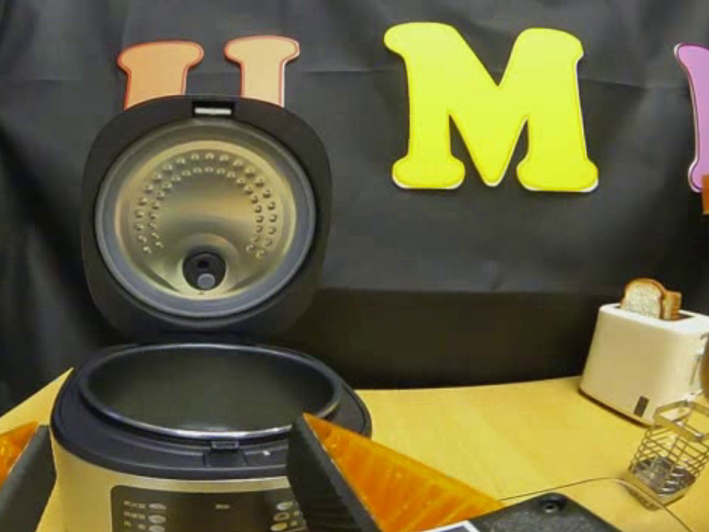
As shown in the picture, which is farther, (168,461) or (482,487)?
(482,487)

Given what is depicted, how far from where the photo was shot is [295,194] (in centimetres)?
39.1

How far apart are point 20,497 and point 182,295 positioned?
1.009 feet

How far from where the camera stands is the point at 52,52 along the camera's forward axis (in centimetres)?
63.9

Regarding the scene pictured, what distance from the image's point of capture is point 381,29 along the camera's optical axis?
666 millimetres

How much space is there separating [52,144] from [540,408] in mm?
890

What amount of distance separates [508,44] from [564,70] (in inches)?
3.93

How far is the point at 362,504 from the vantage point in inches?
4.13

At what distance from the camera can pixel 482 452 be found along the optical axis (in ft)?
1.661

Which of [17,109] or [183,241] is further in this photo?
[17,109]

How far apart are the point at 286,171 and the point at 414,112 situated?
369 millimetres

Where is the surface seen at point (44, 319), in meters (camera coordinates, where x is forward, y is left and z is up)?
(0.687, 0.516, -0.116)

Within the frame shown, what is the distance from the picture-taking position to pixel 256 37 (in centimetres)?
67.6

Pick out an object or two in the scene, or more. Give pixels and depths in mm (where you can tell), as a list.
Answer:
- rice cooker [180, 479]: 201 mm
- white toaster [641, 354]
- wire chopstick holder [670, 442]

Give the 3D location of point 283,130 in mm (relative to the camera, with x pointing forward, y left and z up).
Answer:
(359, 52, 119)

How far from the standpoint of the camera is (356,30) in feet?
2.201

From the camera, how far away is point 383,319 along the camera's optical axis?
710mm

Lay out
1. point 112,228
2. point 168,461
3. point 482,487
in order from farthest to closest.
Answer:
1. point 482,487
2. point 112,228
3. point 168,461
